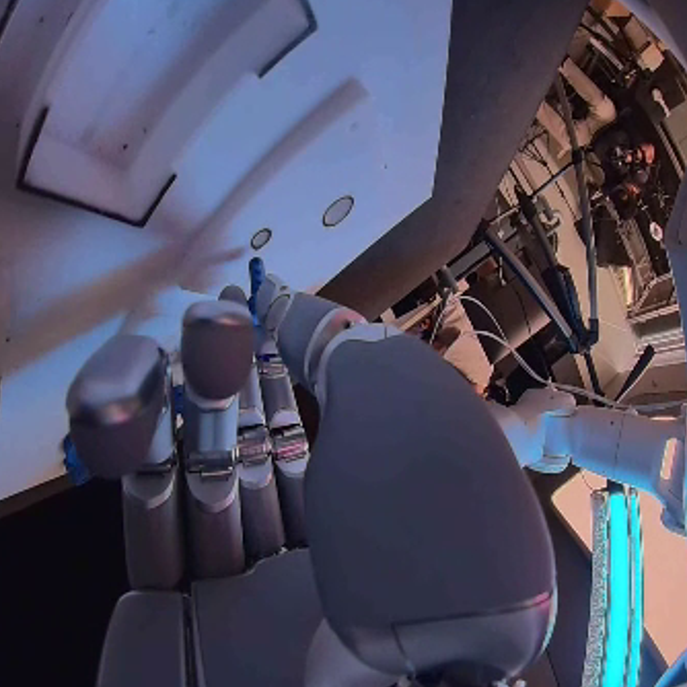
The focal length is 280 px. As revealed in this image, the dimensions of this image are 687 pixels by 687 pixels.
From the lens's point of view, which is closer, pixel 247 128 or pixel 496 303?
pixel 247 128

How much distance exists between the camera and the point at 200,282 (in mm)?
136

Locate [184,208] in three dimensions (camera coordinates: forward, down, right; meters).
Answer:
(0.097, -0.045, -0.063)

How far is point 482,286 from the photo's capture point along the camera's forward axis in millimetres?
1488

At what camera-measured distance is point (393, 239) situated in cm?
29.9

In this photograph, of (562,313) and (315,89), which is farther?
(562,313)

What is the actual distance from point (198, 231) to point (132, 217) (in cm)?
4.9

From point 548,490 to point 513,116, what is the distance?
2.964 meters

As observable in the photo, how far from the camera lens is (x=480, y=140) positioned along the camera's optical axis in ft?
0.693

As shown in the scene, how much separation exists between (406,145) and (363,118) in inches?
2.15

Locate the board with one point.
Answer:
(360, 15)

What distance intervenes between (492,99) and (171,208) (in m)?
0.219

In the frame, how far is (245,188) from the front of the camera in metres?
0.108

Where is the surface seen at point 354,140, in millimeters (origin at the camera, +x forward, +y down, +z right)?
(124, -80, 6)

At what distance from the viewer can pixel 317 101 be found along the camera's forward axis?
0.096 meters

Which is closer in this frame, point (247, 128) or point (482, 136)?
point (247, 128)

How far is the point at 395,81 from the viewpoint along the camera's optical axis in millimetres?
109

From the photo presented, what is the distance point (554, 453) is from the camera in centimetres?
37.7
